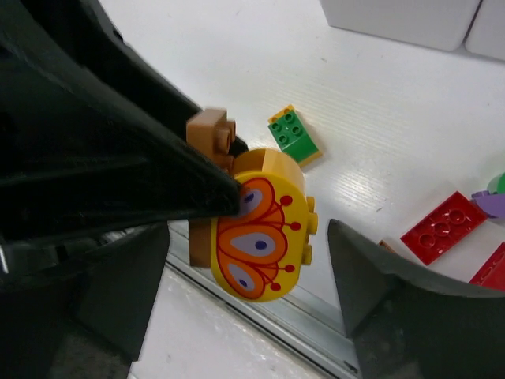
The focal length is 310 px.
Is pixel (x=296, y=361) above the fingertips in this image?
No.
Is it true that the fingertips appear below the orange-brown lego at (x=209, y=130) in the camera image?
Yes.
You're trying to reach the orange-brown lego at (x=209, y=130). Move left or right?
Should be left.
